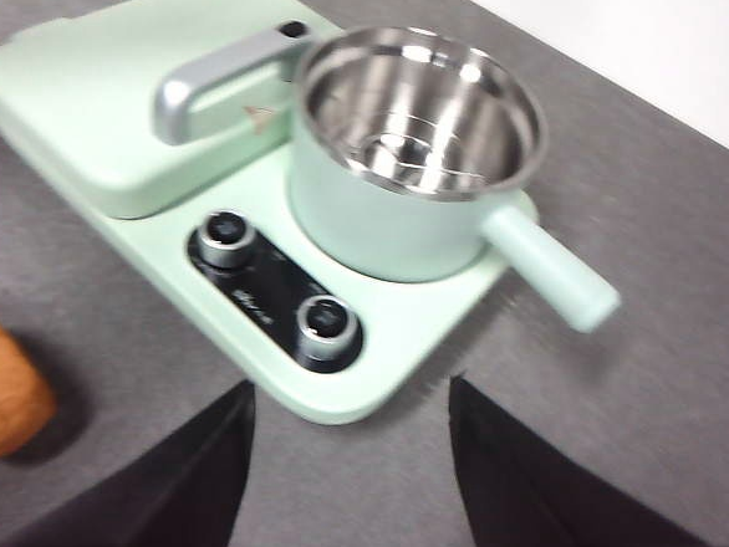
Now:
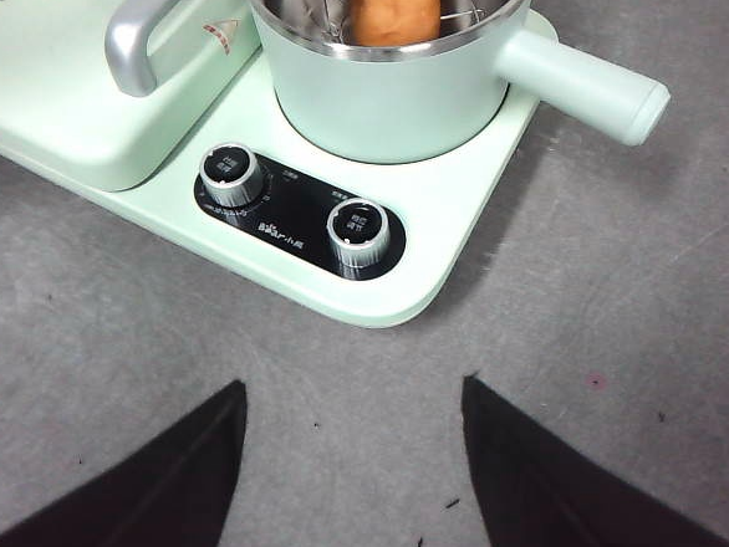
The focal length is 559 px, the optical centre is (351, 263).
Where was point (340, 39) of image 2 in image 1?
[356, 158]
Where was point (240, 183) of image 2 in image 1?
[232, 248]
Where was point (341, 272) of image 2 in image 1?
[296, 358]
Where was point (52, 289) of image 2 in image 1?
[11, 285]
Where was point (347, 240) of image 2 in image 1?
[312, 331]
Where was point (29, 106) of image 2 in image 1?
[65, 117]
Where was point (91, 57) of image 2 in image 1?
[135, 95]
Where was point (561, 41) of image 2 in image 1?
[541, 225]
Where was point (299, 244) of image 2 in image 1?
[266, 319]
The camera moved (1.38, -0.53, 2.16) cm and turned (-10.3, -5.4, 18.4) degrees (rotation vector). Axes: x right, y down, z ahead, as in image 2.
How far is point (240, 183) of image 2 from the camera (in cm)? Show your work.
In image 1: (232, 248)
Lens distortion: small
Without the rotation = (232, 248) rotated by (10.3, 5.4, -18.4) degrees = (269, 179)
Shift in x = 269 - 240 = 29 px
Pixels from centre = 269 - 351 = -82 px
Depth = (focal length * move right - pixels from centre * move ahead) / shift = (559 * 1.38 - (-82) * 2.16) / 29 = (771.42 - (-177.12)) / 29 = 948.54 / 29 = 32.7 cm
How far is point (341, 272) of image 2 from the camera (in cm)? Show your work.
In image 1: (296, 358)
Lens distortion: small
Without the rotation = (296, 358) rotated by (10.3, 5.4, -18.4) degrees = (365, 262)
Shift in x = 365 - 341 = 24 px
Pixels from centre = 365 - 351 = 14 px
Depth = (focal length * move right - pixels from centre * move ahead) / shift = (559 * 1.38 - 14 * 2.16) / 24 = (771.42 - 30.24) / 24 = 741.18 / 24 = 30.9 cm
